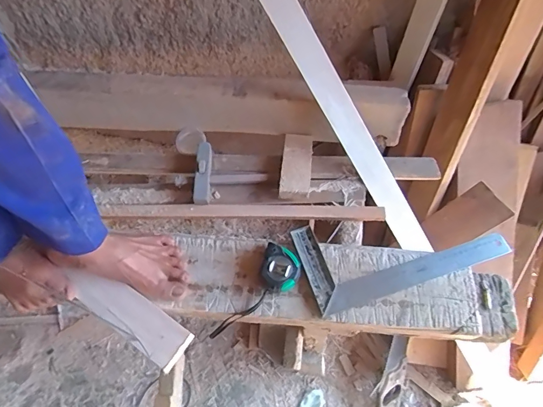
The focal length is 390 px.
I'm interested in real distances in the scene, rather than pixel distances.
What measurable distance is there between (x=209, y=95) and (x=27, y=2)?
551mm

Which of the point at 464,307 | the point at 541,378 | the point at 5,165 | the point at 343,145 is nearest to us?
the point at 5,165

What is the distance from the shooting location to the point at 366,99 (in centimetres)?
84.0

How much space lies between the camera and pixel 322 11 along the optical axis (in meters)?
0.95

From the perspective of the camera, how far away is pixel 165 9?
968mm

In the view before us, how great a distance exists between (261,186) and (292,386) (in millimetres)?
697

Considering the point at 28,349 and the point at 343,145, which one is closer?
the point at 343,145

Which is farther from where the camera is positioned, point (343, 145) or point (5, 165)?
point (343, 145)

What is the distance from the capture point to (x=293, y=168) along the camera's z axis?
85.0 centimetres

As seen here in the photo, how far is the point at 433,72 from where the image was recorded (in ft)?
3.08

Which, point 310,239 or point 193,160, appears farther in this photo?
point 193,160

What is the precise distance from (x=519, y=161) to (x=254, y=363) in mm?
957

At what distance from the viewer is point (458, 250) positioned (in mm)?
671

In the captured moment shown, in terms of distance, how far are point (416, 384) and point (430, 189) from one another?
63.8cm

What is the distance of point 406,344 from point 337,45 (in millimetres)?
887

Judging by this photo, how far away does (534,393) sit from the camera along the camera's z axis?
121.8 cm

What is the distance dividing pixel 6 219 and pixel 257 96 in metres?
0.52

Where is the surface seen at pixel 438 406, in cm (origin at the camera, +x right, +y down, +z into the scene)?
(50.0, 60.9, 115.7)

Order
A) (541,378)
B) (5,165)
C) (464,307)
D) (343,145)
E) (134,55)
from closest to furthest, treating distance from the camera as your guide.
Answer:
1. (5,165)
2. (464,307)
3. (343,145)
4. (134,55)
5. (541,378)

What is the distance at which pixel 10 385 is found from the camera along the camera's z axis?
1.21m

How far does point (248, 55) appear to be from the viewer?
107.2 cm

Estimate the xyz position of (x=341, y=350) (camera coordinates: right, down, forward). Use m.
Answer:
(0.225, 0.471, 1.234)

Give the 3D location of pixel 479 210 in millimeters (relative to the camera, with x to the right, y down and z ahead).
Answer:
(512, 18, 947)
